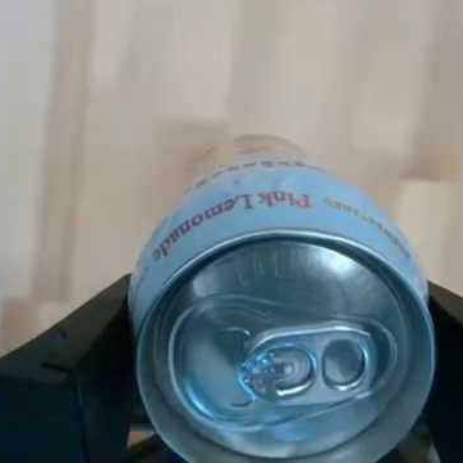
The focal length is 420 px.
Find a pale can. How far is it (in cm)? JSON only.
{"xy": [281, 320], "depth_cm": 8.2}
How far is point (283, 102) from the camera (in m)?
0.297
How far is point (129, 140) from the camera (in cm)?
29.1
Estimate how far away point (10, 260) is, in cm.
29.5
